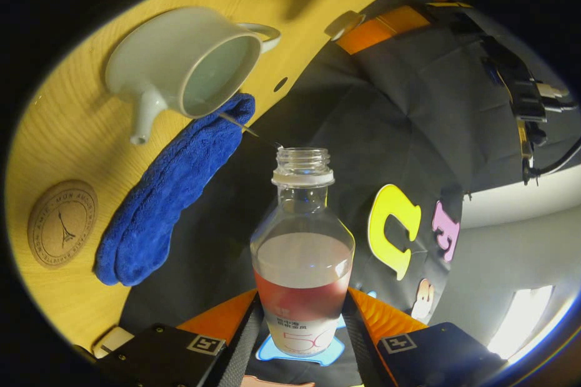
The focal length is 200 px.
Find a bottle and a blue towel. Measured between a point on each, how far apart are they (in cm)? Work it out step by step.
Bottle: pixel (301, 241), depth: about 8.8 cm
Blue towel: pixel (134, 243), depth: about 17.5 cm
Difference in the image plane: about 20.3 cm
Depth difference = 17.5 - 8.8 = 8.7 cm
Distance = sqrt(difference in the image plane^2 + depth difference^2) = sqrt(20.3^2 + 8.7^2) = 22.1 cm
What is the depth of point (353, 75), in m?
0.580
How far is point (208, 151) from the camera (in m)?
0.254
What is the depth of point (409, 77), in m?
0.599
